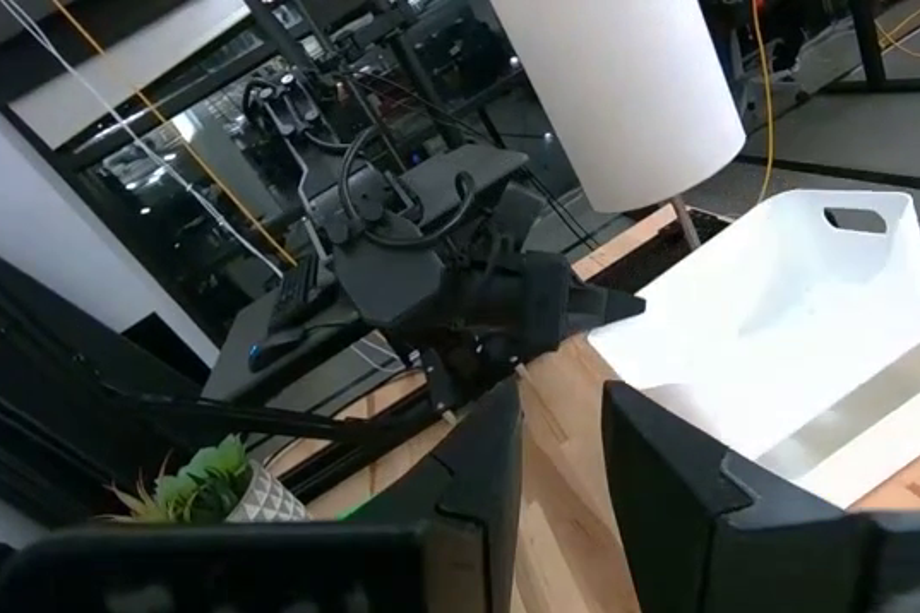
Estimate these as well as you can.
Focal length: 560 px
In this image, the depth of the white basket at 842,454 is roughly 342 millimetres.
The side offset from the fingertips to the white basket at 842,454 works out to 192 millimetres right.
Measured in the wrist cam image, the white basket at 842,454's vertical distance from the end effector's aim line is 149 millimetres down.
